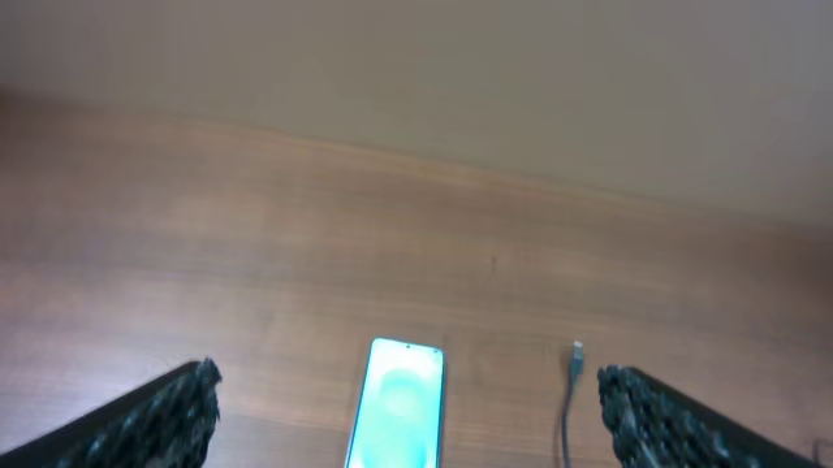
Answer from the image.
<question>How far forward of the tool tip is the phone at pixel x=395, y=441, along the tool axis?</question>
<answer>6.1 in</answer>
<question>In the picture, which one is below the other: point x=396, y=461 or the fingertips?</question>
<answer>point x=396, y=461</answer>
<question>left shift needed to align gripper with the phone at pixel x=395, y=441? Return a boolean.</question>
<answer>true</answer>
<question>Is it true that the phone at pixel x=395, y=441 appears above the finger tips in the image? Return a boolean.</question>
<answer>false</answer>
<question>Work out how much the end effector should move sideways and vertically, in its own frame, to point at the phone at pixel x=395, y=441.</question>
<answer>0.7 in left, 8.7 in down</answer>
